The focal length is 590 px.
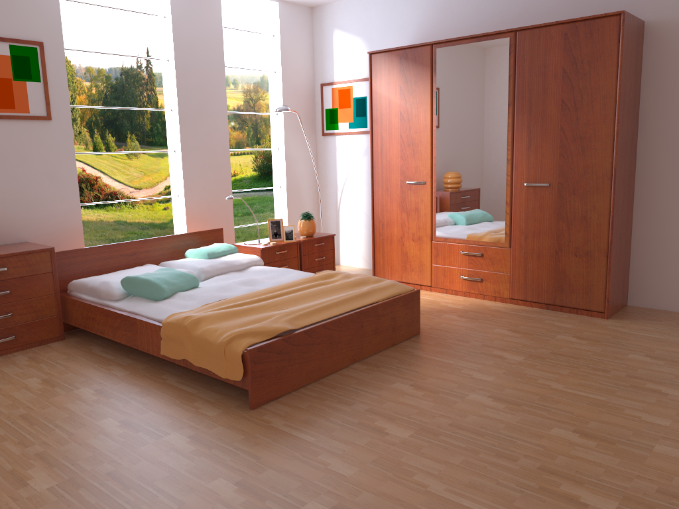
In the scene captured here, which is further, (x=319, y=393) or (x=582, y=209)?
(x=582, y=209)

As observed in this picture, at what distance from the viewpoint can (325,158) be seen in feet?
19.9

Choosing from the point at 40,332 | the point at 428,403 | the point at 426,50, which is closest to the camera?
the point at 428,403

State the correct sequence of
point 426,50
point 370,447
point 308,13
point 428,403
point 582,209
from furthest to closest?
point 308,13, point 426,50, point 582,209, point 428,403, point 370,447

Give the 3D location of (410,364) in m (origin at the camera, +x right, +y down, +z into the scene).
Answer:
(0.40, 0.61, 3.26)

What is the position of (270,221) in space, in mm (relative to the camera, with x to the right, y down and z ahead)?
(-590, -285, 5008)

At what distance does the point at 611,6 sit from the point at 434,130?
1473 mm

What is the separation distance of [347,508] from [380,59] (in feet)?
12.6

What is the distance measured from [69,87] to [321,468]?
5.48m

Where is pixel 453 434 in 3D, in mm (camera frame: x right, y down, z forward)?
(478, 753, 2458)

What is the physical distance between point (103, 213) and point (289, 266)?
2785 millimetres

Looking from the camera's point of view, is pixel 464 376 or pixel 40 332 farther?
pixel 40 332

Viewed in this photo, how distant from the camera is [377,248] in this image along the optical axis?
5.21 metres

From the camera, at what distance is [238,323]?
3.00m

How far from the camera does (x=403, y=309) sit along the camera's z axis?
362 cm

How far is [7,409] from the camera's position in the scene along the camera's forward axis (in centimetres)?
282

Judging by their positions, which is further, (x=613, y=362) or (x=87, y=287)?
(x=87, y=287)

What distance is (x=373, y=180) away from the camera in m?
5.12

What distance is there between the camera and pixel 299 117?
18.0 ft

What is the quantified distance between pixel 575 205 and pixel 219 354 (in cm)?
264

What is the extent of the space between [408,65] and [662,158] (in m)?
1.99

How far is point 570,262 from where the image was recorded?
13.5ft

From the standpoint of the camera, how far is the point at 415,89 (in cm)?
471
